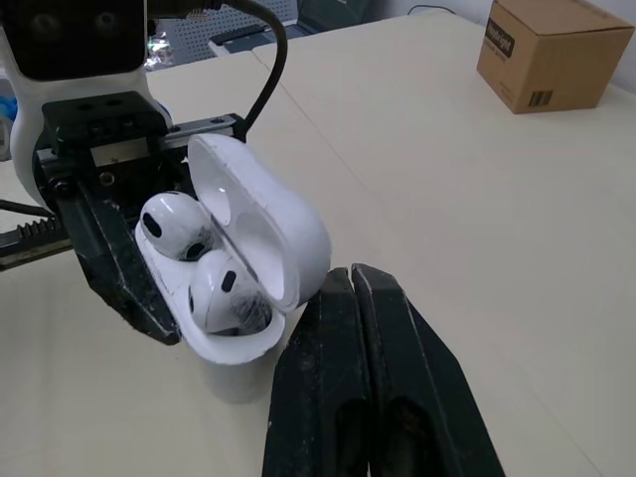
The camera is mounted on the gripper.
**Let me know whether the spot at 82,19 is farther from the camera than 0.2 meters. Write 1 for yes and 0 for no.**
0

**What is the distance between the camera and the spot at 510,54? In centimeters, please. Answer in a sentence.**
Relative to the camera, the spot at 510,54 sits at a depth of 45.8 centimeters.

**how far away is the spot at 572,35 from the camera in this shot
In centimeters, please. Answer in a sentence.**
From the lens, the spot at 572,35 is about 40.3 centimeters away.

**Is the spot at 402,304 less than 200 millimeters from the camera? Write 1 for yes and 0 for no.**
1

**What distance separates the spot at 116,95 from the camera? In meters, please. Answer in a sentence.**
From where the picture was taken, the spot at 116,95 is about 0.149 meters away.

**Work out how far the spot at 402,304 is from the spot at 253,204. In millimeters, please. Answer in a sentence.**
The 3D distance between the spot at 402,304 and the spot at 253,204 comes to 35 millimeters.

